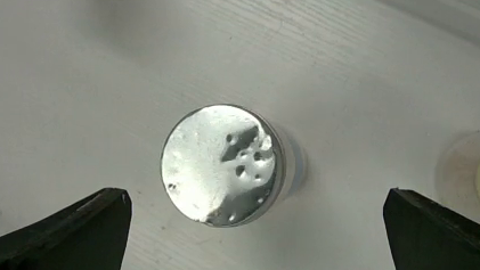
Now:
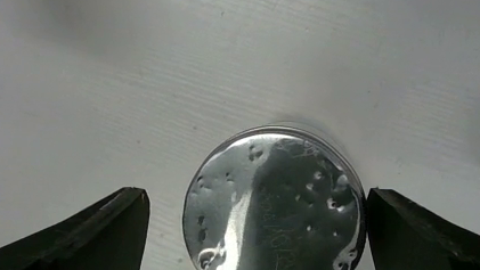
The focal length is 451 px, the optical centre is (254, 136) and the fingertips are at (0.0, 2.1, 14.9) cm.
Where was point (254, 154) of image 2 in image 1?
[215, 117]
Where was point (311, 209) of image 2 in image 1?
[244, 159]
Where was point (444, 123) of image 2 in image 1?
[389, 148]
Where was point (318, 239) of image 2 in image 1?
[245, 179]
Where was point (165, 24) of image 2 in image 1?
[186, 40]
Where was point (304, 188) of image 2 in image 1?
[244, 145]
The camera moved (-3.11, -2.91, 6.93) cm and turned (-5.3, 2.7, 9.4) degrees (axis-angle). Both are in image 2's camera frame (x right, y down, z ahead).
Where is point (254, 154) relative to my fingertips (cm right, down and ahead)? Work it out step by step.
Match in image 1: (215, 117)
Lens distortion: small
Without the rotation = (215, 117) rotated by (5.3, -2.7, -9.4) degrees = (187, 83)
Parallax in y = 83 - 154 = -71 px
Pixels from centre = 83 - 136 = -53 px
Depth = (focal length × move down - pixels from centre × move ahead) / parallax = (451 × (-2.91) - (-53) × 6.93) / (-71) = (-1312.41 - (-367.29)) / (-71) = -945.12 / (-71) = 13.3 cm
Right of the camera = (x - centre x) × depth / focal length = (254 - 254) × 13.3 / 451 = 0.0 cm
Down from the camera = (y - centre y) × depth / focal length = (154 - 136) × 13.3 / 451 = 0.5 cm
From the fingertips = (right, down, depth) - fingertips = (0.0, 0.5, 13.3) - (0.0, 2.1, 14.9) = (0.0, -1.6, -1.6) cm
Between the fingers? no
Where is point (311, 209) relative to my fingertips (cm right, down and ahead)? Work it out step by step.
Match in image 1: (244, 159)
Lens distortion: small
Without the rotation = (244, 159) rotated by (5.3, -2.7, -9.4) degrees = (223, 121)
Parallax in x = 223 - 311 = -88 px
Pixels from centre = 223 - 254 = -31 px
Depth = (focal length × move right - pixels from centre × move ahead) / parallax = (451 × (-3.11) - (-31) × 6.93) / (-88) = (-1402.61 - (-214.83)) / (-88) = -1187.78 / (-88) = 13.5 cm
Right of the camera = (x - centre x) × depth / focal length = (311 - 254) × 13.5 / 451 = 1.7 cm
Down from the camera = (y - centre y) × depth / focal length = (209 - 136) × 13.5 / 451 = 2.2 cm
From the fingertips = (right, down, depth) - fingertips = (1.7, 2.2, 13.5) - (0.0, 2.1, 14.9) = (1.7, 0.1, -1.4) cm
Between the fingers? maybe
